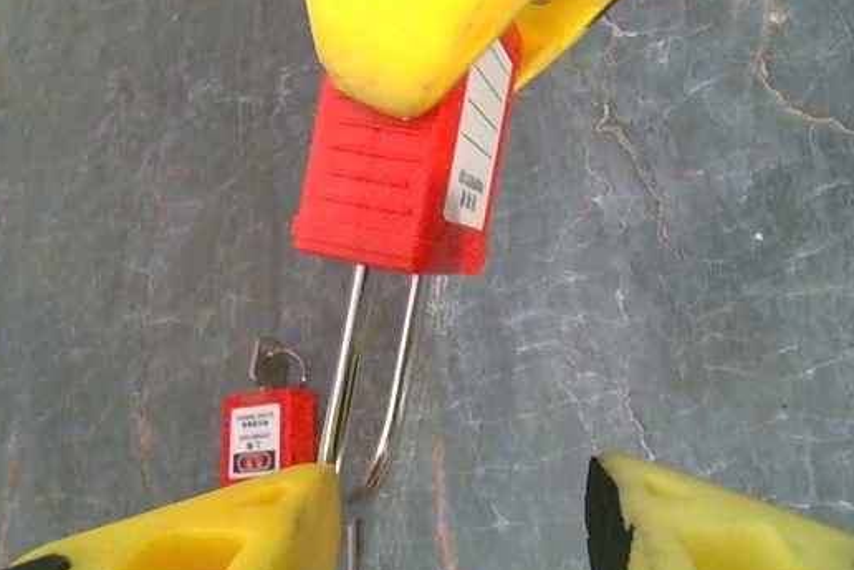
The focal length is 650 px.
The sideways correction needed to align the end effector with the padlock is 0.083 metres left.
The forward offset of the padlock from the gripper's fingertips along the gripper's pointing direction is 0.152 metres.
